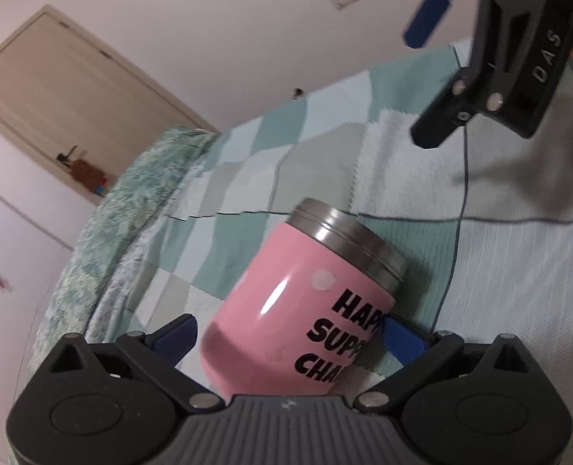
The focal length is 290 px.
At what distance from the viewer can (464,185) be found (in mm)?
154

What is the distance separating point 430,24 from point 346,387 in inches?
10.05

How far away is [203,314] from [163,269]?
201 millimetres

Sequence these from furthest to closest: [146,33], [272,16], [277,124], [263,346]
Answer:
[146,33]
[272,16]
[277,124]
[263,346]

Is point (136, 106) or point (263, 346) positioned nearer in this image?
point (263, 346)

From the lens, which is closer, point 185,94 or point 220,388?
point 220,388

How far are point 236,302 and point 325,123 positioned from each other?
0.23m

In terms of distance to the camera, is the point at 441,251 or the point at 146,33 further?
the point at 146,33

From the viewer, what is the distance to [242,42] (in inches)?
50.95

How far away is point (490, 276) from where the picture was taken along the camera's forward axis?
12.3cm

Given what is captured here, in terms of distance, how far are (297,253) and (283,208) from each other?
0.15 meters

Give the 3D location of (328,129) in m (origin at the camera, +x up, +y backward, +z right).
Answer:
(0.109, -0.291, 0.044)

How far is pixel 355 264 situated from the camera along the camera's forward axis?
0.417 feet

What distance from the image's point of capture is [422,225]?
168 millimetres

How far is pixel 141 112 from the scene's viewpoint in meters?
1.64

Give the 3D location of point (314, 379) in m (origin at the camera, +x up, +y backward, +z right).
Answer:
(-0.071, -0.126, 0.013)

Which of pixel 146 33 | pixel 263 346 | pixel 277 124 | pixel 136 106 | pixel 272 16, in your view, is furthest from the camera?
pixel 136 106

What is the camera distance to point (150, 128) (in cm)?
169.1

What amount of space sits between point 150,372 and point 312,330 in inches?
3.00

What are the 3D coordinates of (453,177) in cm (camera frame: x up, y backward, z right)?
(3.7, -16.2, 10.7)

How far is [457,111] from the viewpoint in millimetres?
100

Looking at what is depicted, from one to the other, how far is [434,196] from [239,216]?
225 mm

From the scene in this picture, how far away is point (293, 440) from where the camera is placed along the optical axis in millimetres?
46
